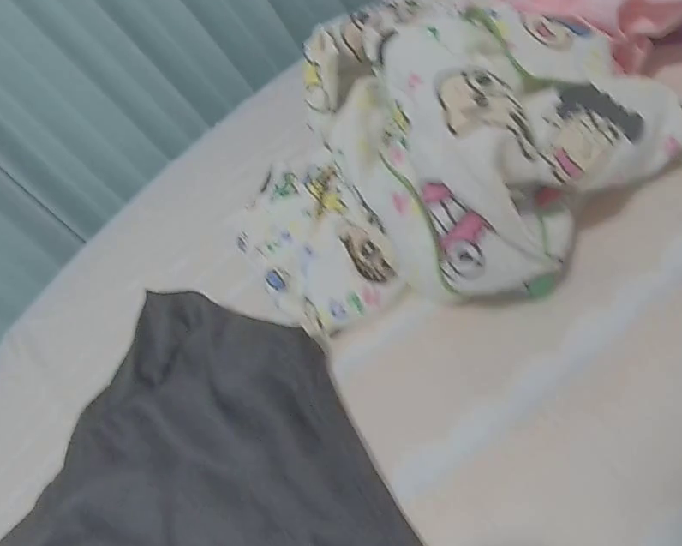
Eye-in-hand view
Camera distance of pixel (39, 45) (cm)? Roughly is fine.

120 cm

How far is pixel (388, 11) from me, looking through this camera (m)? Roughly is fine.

0.29 m

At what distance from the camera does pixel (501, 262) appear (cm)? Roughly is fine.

18 cm

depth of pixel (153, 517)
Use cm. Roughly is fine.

21 cm

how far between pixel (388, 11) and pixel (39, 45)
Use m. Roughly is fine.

1.44 m

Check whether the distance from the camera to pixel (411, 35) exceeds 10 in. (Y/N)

N

